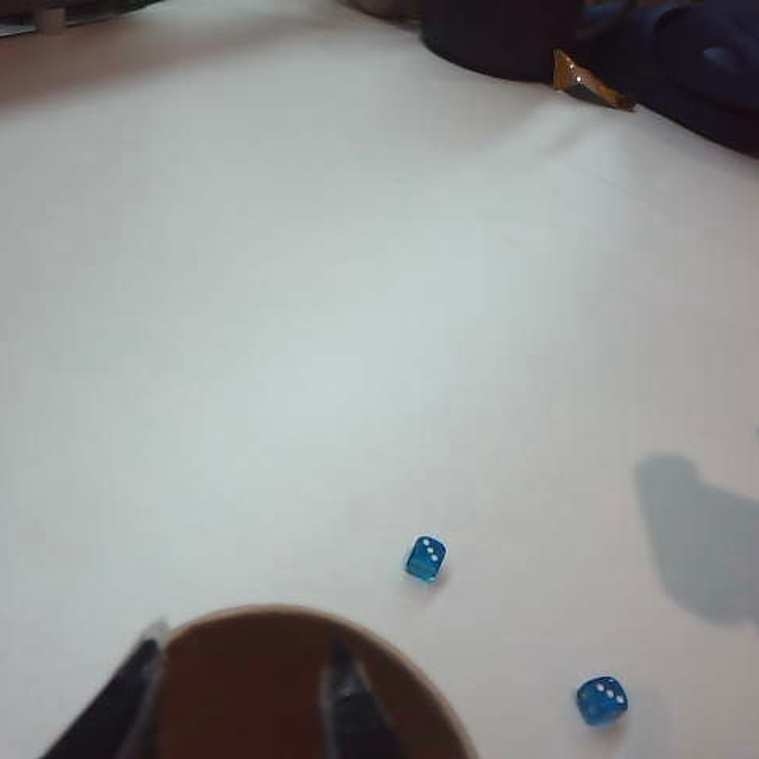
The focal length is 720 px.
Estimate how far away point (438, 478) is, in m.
0.310
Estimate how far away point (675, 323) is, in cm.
42.8
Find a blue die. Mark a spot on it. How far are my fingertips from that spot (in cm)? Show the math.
Where the fingertips would meet: at (242, 669), depth ≈ 9.5 cm
Blue die: at (603, 702), depth ≈ 23.6 cm
Ahead = object depth − fingertip depth = 23.6 − 9.5 = 14.1 cm
Right of the fingertips ≈ 10.4 cm
Down from the fingertips ≈ 6.7 cm
Distance = √(ahead² + right² + down²) = √(14.1² + 10.4² + 6.7²) = 18.8 cm
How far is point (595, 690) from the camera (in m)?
0.238
